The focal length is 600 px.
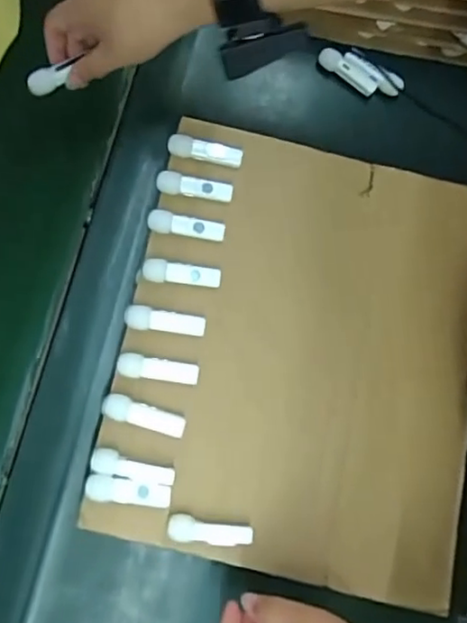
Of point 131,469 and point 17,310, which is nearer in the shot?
point 131,469

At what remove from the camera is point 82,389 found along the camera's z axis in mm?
552

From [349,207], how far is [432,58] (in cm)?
19.8

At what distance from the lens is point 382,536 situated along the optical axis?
0.526 m

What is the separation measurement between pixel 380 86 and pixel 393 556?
0.418 meters

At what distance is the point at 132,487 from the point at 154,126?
0.341 meters

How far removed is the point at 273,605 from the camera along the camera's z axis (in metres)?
0.445

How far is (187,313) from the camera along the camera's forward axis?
512 mm

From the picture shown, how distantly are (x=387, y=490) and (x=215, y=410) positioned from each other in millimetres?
154

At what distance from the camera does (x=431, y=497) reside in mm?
536

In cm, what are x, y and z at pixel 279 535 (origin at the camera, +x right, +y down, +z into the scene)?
(3.5, 17.1, 51.2)

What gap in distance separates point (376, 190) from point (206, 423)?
25.2cm

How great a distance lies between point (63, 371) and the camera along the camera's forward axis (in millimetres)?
555

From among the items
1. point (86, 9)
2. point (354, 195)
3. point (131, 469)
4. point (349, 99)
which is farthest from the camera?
point (349, 99)

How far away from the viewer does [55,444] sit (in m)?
0.555

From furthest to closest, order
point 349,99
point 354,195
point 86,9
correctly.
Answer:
1. point 349,99
2. point 354,195
3. point 86,9

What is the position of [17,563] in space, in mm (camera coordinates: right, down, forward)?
(-183, 207, 541)

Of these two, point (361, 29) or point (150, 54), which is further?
point (361, 29)

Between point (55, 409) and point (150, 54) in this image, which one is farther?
point (55, 409)

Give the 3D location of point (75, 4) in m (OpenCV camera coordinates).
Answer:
(-0.124, -0.240, 0.435)

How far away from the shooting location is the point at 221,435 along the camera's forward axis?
0.510 metres

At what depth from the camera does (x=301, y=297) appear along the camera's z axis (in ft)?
1.785

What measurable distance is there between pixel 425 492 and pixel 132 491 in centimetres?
23.9
